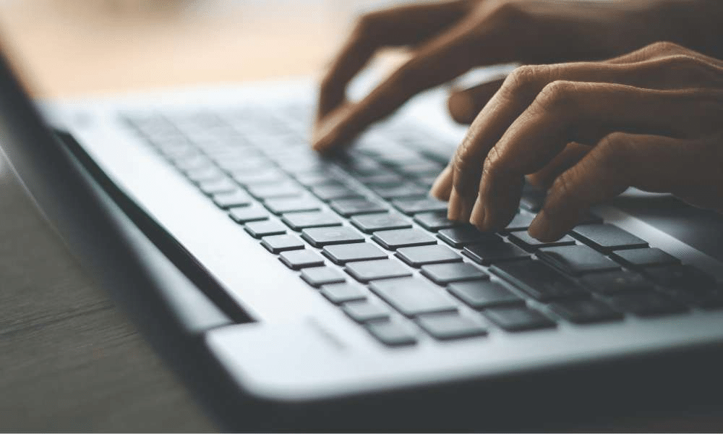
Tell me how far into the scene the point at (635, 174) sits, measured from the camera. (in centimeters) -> Close to 36.4 cm.
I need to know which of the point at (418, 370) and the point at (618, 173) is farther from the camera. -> The point at (618, 173) lies farther out.
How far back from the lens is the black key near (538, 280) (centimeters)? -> About 34.4 cm.
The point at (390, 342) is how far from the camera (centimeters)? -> Looks like 30.2 cm.
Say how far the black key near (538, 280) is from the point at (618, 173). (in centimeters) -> About 4.3 cm.
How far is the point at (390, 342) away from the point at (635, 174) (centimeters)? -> 10.2 cm
